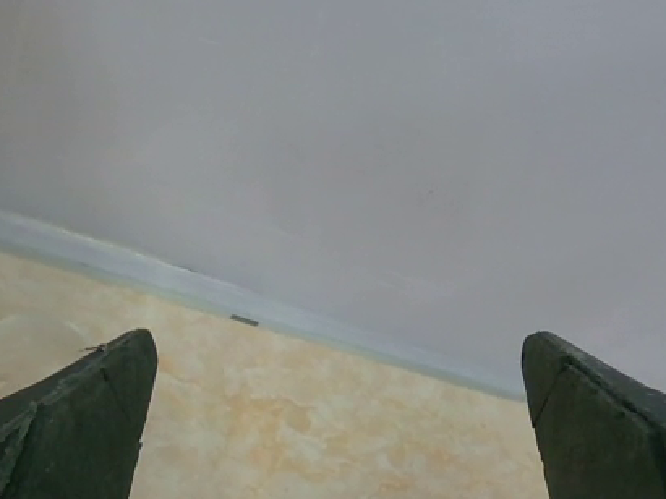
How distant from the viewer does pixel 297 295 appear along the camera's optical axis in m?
0.606

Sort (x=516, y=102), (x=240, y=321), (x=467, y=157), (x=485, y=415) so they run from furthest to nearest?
(x=485, y=415) > (x=240, y=321) > (x=467, y=157) > (x=516, y=102)

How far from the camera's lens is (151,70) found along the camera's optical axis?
1.437 feet

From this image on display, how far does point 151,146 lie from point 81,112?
0.179ft

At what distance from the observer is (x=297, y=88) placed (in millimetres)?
443

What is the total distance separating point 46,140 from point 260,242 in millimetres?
188

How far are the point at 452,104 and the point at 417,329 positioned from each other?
0.263 m

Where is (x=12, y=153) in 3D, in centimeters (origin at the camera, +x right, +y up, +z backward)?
(-25.2, 7.6, -49.7)

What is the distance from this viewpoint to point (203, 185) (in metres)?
0.513

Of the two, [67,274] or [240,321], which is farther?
[240,321]

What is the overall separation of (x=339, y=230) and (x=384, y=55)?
0.549 ft

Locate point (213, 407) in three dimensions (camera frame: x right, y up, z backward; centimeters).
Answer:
(-9.9, -13.0, -51.8)

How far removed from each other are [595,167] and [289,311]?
0.300 metres

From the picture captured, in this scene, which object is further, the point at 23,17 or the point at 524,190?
the point at 524,190

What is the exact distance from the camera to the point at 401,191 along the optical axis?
0.506 metres

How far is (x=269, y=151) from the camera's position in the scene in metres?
0.484

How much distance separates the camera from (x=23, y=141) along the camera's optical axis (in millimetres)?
488

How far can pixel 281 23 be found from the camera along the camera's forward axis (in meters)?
0.408

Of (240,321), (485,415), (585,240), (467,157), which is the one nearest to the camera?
(467,157)

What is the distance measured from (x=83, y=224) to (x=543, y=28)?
0.399 meters

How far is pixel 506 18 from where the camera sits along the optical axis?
397 millimetres

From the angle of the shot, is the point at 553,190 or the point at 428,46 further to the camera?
the point at 553,190

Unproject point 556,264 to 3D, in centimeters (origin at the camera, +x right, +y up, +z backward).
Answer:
(19.7, -1.4, -55.6)
